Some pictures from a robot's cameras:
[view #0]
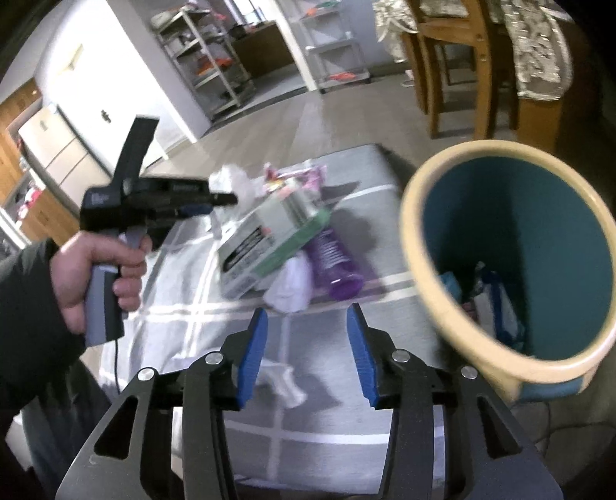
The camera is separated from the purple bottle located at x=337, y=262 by 18.8 cm.
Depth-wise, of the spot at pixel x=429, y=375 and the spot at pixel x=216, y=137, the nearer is the spot at pixel x=429, y=375.
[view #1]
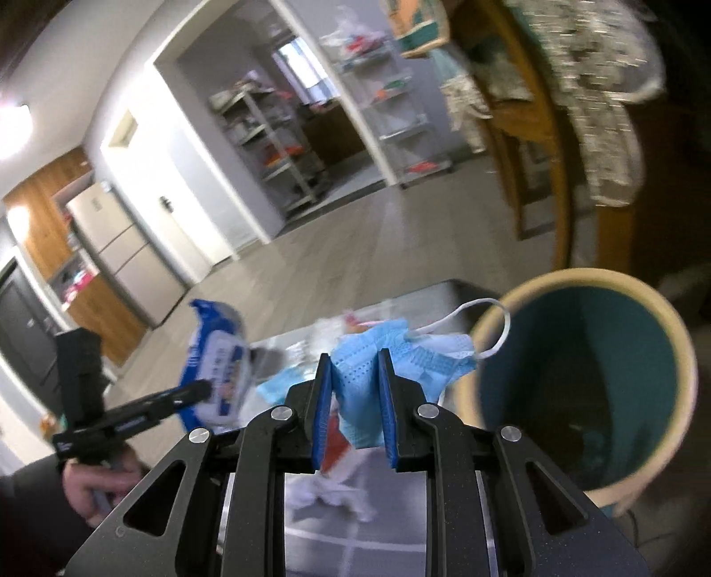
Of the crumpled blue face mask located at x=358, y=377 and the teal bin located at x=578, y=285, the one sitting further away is the teal bin.
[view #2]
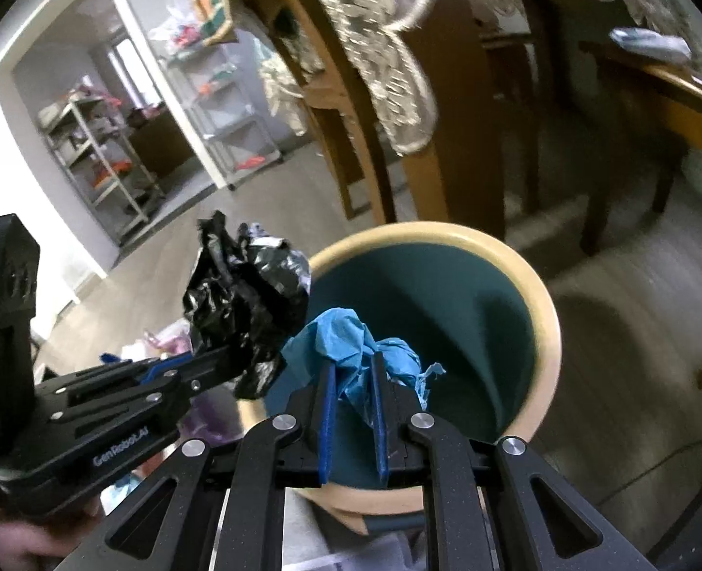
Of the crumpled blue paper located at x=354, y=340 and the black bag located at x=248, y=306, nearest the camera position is the crumpled blue paper.
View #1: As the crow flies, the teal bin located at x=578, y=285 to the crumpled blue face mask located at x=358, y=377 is 29.1 cm.
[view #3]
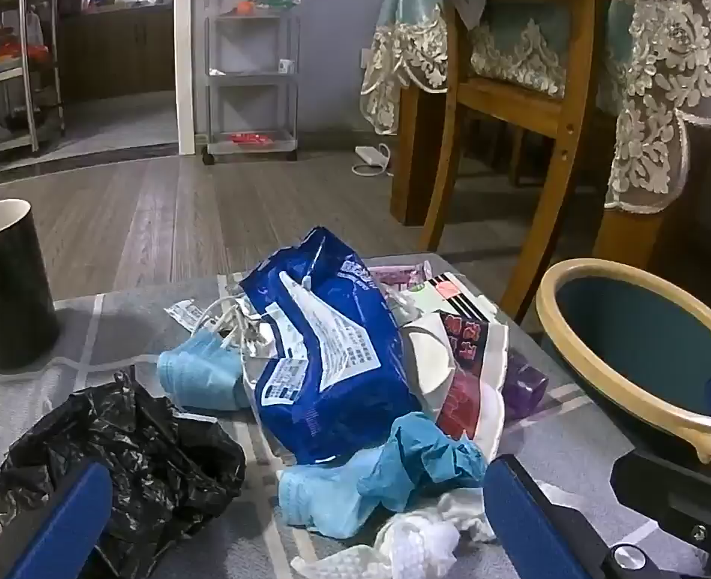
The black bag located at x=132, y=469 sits 19.3 cm from the camera.
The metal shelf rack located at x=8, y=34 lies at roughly 159.9 cm from the camera.
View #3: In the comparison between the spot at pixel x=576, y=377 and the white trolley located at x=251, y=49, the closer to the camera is the spot at pixel x=576, y=377.
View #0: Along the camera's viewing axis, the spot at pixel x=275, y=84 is 204.7 cm out.
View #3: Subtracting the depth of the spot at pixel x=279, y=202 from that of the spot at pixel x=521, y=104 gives -60.4 cm.
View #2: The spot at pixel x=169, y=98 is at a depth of 116.8 cm.
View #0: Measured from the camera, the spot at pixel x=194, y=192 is 19.4 cm away.
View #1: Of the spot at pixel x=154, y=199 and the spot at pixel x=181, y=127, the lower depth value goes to the spot at pixel x=181, y=127.
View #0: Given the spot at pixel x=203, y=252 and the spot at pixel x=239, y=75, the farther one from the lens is the spot at pixel x=239, y=75.
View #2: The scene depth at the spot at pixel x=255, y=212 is 114.3 cm.
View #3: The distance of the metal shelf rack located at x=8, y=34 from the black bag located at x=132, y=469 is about 258.9 cm.
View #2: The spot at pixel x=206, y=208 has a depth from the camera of 146.3 cm.
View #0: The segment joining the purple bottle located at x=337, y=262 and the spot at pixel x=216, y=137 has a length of 177.2 cm.
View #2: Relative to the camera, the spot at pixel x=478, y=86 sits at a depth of 23.2 cm.
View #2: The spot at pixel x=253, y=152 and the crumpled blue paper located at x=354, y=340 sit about 171.2 cm from each other.
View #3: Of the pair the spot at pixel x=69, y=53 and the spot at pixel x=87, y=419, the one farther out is the spot at pixel x=69, y=53.
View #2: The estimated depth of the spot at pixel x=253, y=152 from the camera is 153.4 cm.
